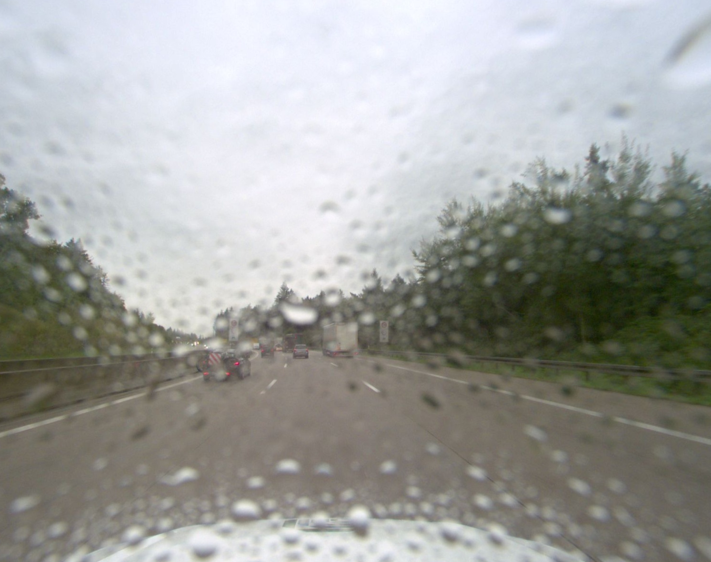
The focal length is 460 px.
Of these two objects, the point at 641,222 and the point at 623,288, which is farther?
the point at 623,288

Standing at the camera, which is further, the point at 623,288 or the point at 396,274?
the point at 396,274

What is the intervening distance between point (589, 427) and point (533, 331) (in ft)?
72.7

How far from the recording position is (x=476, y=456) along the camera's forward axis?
20.0 feet

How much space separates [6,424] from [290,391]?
806 cm

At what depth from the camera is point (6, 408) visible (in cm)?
925

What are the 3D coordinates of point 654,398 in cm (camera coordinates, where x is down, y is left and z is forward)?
(305, -758, 1230)

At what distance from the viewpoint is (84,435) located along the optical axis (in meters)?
7.41

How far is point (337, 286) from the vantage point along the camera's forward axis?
51.1 meters

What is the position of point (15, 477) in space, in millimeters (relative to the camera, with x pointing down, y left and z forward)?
(2315, 4090, 4943)

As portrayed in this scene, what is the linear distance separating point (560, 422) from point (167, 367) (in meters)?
13.9

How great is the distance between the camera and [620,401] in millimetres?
11897

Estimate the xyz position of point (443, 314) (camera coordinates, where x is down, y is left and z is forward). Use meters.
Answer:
(3.17, -7.80, 42.81)

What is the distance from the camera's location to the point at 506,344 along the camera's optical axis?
32943 mm

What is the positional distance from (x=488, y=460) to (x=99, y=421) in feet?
25.3

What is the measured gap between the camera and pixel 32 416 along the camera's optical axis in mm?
9691

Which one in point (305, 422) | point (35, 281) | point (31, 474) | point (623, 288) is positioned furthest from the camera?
point (35, 281)

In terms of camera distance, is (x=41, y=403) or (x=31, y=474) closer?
(x=31, y=474)

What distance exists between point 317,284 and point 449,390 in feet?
121

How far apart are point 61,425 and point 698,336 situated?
20.1 meters

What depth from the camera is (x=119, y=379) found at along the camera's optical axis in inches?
598

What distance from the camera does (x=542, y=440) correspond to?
23.4 ft

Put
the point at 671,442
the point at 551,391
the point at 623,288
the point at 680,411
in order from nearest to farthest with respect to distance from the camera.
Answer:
the point at 671,442 < the point at 680,411 < the point at 551,391 < the point at 623,288
